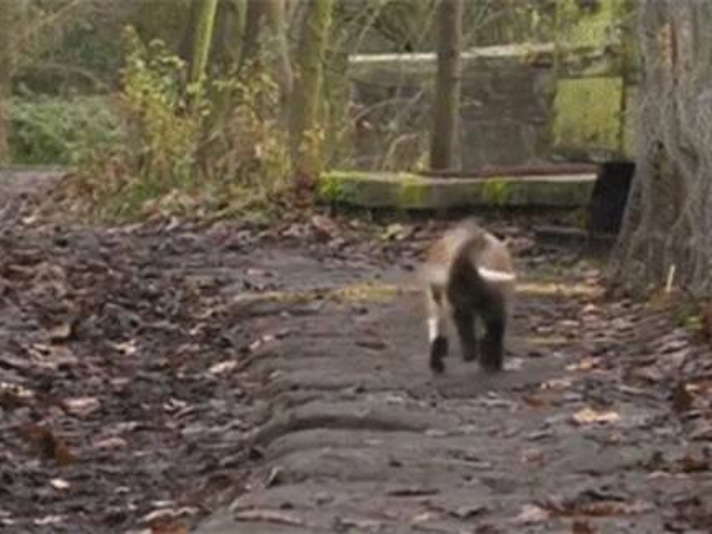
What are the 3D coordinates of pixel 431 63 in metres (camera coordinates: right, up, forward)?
(0.79, 2.12, 37.65)

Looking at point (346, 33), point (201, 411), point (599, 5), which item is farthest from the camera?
point (346, 33)

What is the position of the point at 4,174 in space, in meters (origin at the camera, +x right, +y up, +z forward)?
(-4.05, 1.06, 41.74)

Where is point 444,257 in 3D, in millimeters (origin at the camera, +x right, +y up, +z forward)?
(359, 40, 14678)

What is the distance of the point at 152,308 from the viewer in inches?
735

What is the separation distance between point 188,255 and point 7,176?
1846 cm

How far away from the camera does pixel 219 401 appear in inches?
551

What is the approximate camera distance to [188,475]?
11774 mm

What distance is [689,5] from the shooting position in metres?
16.5

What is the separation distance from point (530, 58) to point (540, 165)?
3.94ft

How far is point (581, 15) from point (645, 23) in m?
3.08

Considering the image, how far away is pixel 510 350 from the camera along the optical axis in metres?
14.7

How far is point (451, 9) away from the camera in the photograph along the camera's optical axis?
26.0m

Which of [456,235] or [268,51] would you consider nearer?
[456,235]

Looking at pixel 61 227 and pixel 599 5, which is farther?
pixel 61 227

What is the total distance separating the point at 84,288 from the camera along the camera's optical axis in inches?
787

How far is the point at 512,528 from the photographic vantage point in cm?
905

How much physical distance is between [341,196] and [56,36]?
34356mm

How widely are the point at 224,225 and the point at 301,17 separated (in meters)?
7.37

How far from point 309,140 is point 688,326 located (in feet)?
43.0

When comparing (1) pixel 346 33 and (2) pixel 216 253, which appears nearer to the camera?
(2) pixel 216 253

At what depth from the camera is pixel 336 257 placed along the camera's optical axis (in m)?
21.9

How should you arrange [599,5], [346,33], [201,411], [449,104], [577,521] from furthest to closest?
[346,33] > [449,104] > [599,5] > [201,411] > [577,521]
